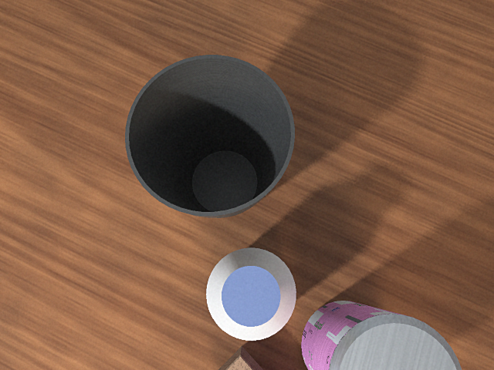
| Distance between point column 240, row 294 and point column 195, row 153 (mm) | 145 millimetres |
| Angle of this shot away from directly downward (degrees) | 12° |
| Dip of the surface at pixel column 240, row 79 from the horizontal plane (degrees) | 84° |
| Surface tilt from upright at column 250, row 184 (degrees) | 90° |
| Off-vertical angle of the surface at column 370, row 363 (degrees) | 90° |
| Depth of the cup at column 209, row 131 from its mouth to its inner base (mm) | 120 millimetres |
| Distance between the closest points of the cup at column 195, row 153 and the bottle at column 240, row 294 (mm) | 21 millimetres |
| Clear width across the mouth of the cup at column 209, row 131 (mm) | 86 millimetres |
